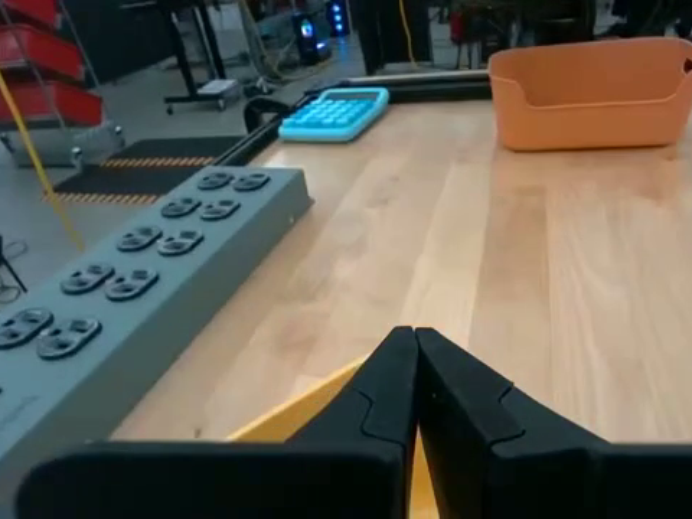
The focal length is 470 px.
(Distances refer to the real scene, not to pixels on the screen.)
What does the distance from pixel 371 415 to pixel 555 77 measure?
1.942 ft

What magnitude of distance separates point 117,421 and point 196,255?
11.9 cm

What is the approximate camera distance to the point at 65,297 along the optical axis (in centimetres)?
31.6

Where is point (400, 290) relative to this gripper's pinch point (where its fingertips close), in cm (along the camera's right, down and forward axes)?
(2.1, 0.2, 22.4)

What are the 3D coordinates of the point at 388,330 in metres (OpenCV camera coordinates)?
(0.028, 0.046, 0.299)

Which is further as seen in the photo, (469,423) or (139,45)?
(139,45)

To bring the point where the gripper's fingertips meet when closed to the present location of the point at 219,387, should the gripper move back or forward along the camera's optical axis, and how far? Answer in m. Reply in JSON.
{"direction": "forward", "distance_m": 0.175}

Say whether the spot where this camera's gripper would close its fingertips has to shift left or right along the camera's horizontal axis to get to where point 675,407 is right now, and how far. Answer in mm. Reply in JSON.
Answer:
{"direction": "right", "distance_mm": 144}

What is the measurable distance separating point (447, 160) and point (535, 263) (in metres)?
0.212

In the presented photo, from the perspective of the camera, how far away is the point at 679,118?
0.426 m

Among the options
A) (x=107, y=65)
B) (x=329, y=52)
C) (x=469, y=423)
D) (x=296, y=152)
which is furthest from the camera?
(x=329, y=52)

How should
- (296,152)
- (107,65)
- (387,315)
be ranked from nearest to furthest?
(387,315) < (296,152) < (107,65)

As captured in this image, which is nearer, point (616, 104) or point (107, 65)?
point (616, 104)

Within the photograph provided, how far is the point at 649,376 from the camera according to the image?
0.233 meters

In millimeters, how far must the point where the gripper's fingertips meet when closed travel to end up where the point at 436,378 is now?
27

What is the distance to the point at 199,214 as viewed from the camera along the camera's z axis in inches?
15.57

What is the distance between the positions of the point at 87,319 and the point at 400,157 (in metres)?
0.366

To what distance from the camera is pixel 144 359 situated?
11.19 inches

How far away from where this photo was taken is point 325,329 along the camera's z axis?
31.1cm

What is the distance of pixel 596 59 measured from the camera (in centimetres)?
52.6

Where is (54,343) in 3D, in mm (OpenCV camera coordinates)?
(-164, 48, 273)

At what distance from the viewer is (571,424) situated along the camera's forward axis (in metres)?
0.060

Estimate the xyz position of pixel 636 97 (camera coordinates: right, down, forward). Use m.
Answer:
(0.346, -0.194, 0.530)

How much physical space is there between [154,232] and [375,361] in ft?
1.087

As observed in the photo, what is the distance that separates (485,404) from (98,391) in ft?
0.815

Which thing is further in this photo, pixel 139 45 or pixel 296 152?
pixel 139 45

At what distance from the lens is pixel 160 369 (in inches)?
11.68
